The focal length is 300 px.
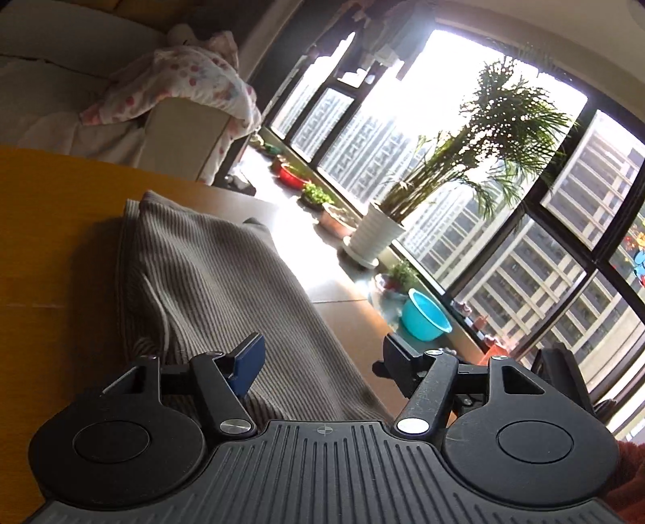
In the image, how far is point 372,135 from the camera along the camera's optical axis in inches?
106.73

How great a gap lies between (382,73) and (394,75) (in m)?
0.606

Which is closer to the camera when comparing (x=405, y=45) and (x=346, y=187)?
(x=405, y=45)

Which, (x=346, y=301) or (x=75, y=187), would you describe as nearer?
(x=75, y=187)

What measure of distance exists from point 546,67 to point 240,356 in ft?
8.629

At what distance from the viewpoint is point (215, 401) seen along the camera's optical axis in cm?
6.8

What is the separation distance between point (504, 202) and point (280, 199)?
173.4 centimetres

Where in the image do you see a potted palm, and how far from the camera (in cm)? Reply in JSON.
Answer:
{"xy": [463, 161], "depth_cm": 183.8}

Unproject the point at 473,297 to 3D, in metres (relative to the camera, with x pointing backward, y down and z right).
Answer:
(-2.028, 0.219, 1.108)

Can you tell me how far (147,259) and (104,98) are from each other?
0.711m

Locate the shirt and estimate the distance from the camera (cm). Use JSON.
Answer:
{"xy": [225, 290], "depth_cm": 23.8}

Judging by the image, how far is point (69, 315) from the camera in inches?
6.26

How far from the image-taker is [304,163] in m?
3.144

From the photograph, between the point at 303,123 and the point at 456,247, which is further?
the point at 303,123

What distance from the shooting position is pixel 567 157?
1.487m

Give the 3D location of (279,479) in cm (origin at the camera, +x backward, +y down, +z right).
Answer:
(-4.4, 3.8, -0.8)

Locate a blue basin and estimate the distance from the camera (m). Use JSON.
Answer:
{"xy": [425, 317], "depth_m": 1.769}

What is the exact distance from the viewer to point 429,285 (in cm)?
213.6

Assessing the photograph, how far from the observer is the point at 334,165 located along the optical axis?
3.030 m

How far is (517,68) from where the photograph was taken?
1.546 meters
